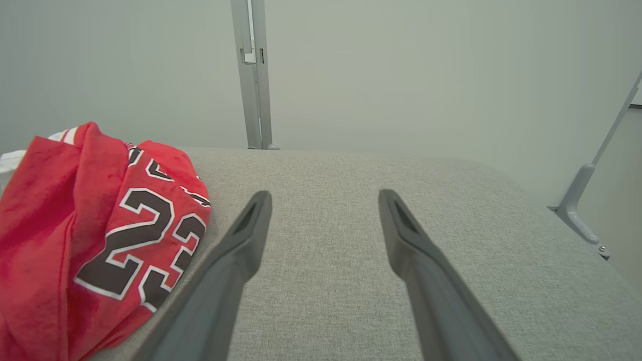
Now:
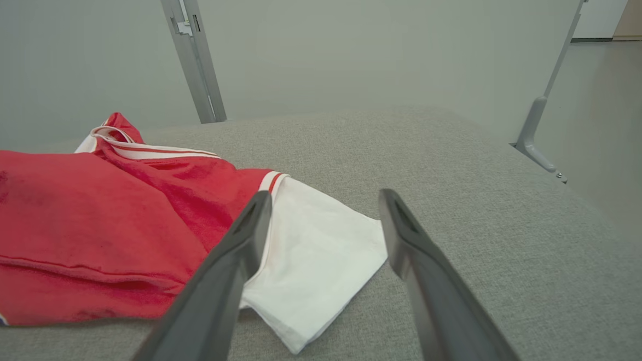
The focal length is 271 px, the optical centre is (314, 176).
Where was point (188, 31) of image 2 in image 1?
[253, 61]
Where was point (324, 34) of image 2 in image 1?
[377, 78]
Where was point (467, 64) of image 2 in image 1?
[514, 123]
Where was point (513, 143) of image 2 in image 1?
[553, 207]
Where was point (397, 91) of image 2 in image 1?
[439, 140]
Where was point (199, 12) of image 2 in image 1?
[266, 46]
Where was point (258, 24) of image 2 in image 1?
[317, 62]
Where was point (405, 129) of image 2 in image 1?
[450, 186]
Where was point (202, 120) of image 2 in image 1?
[250, 144]
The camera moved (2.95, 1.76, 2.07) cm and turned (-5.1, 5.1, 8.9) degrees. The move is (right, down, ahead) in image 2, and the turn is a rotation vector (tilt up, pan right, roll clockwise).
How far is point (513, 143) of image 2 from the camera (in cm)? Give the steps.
Same point in image 1: (553, 207)
Lens distortion: too large to triangulate
Estimated depth ≈ 88.8 cm
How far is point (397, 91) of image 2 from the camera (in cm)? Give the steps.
Same point in image 1: (439, 140)
Lens distortion: small
With the camera's turn undone = (439, 140) rotated by (5.1, -5.1, -8.9) degrees = (404, 100)
Shift in y = 100 - 91 = 9 px, too small to triangulate
Estimated depth ≈ 75.7 cm
